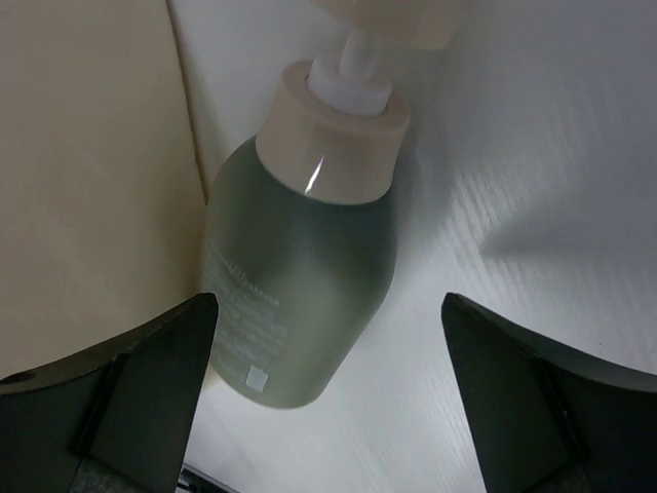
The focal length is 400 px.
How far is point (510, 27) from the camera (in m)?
0.11
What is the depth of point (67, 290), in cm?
15.5
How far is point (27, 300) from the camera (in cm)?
14.5
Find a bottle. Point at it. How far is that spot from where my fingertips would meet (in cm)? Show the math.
Where the fingertips would meet: at (327, 303), depth ≈ 14.9 cm
Bottle: at (300, 245), depth ≈ 13.0 cm
Ahead = object depth − fingertip depth = 13.0 − 14.9 = -1.9 cm
Right of the fingertips ≈ -0.9 cm
Down from the fingertips ≈ -2.1 cm
Straight-line distance = √(ahead² + right² + down²) = √((-1.9)² + (-0.9)² + (-2.1)²) = 3.0 cm
